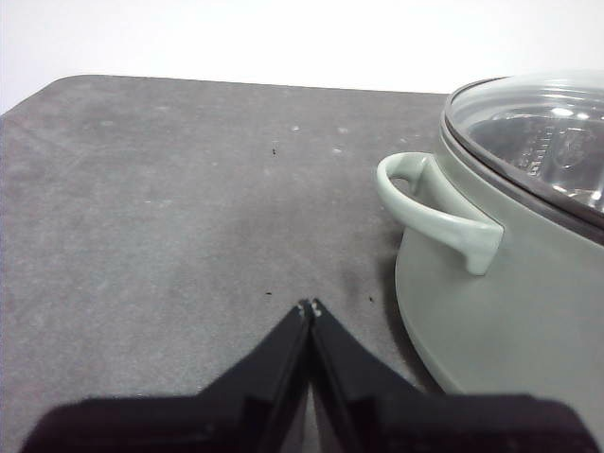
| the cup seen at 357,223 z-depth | Cup not found |
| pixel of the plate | No plate in this image |
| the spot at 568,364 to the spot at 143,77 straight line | 29.4 in |
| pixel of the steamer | 510,282 |
